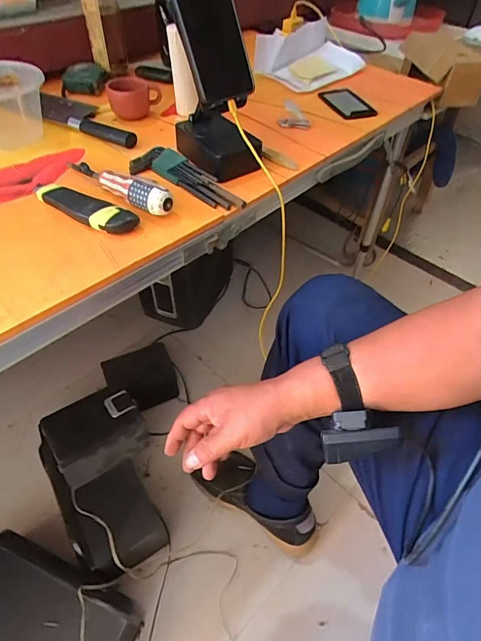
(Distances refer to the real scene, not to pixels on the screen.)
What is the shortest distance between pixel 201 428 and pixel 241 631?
429 mm

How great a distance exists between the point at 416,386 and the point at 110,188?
16.24 inches

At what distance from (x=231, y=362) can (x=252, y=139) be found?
0.653 meters

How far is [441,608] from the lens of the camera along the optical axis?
228mm

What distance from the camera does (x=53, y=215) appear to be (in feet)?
1.559

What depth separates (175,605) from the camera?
651mm

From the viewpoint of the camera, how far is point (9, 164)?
1.831ft

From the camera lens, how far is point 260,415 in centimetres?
37.5

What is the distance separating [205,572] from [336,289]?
54.5cm

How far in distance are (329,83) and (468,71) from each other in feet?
0.840

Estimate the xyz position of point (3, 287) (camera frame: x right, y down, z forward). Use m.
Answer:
(-0.235, -0.032, 0.394)

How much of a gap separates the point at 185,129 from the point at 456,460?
1.731 ft

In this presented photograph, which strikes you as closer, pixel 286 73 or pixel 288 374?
pixel 288 374

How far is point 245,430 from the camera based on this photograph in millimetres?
379

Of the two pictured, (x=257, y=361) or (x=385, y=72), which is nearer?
(x=385, y=72)

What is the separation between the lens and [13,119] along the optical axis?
58.7cm

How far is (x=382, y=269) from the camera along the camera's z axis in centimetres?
118.0

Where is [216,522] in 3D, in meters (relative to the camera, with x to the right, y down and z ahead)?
(-0.045, 0.377, 0.741)

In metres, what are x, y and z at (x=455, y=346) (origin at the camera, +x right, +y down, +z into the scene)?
(0.183, 0.022, 0.339)

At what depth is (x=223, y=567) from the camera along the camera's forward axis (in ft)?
2.265

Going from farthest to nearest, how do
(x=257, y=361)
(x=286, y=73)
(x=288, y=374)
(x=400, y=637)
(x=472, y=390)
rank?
(x=257, y=361), (x=286, y=73), (x=288, y=374), (x=472, y=390), (x=400, y=637)

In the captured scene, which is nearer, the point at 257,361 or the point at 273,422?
the point at 273,422

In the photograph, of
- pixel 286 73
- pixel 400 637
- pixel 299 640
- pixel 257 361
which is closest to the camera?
pixel 400 637
